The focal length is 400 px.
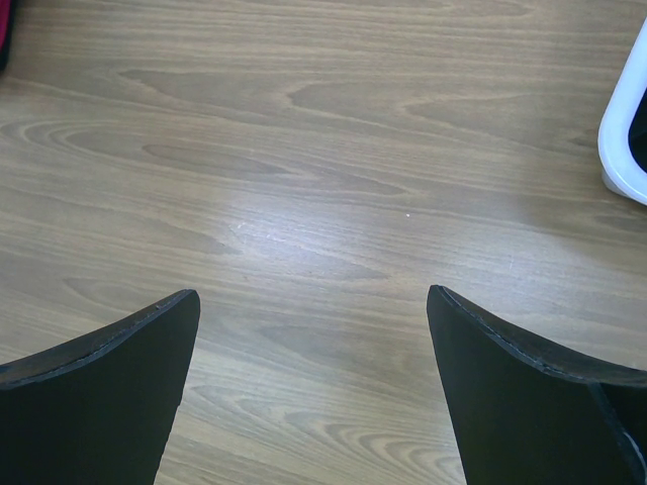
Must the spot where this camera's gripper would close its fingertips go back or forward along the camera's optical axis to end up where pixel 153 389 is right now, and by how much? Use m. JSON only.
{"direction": "back", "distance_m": 0.039}

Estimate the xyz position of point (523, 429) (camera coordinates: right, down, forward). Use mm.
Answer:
(39, 36, 77)

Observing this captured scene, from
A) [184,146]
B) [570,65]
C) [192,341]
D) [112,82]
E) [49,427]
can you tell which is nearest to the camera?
[49,427]

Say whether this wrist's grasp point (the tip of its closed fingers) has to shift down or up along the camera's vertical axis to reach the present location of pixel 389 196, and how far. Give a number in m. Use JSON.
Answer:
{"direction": "up", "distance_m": 0.060}

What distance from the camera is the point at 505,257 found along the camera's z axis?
312 millimetres

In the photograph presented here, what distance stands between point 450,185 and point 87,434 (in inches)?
11.90

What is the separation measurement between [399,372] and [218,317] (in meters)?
0.17

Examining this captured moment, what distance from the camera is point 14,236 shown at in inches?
16.52

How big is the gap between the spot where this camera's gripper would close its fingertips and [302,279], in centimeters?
19.8

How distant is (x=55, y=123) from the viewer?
0.42 meters

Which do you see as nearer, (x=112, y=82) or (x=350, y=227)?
(x=350, y=227)

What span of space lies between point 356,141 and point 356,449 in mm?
257

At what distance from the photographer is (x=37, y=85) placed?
43.3 centimetres

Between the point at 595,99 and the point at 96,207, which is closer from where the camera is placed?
the point at 595,99

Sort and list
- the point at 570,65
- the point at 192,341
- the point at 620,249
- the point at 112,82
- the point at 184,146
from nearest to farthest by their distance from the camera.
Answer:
the point at 192,341, the point at 620,249, the point at 570,65, the point at 184,146, the point at 112,82

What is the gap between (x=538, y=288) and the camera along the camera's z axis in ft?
1.00

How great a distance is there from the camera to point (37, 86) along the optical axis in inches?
17.06

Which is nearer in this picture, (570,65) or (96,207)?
(570,65)

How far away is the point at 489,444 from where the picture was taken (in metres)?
0.09

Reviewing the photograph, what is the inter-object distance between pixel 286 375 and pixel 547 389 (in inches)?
11.61

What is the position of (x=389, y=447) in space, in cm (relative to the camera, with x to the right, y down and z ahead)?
(5.1, 16.2, 31.8)

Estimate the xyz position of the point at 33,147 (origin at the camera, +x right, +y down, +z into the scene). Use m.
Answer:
(-0.315, -0.106, 0.426)

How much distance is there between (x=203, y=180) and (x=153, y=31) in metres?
0.17

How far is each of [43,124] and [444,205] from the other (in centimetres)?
42.4

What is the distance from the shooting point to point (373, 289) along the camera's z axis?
0.33 metres

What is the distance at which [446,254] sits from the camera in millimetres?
322

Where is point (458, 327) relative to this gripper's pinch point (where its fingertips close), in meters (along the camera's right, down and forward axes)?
(0.044, 0.005, -0.034)
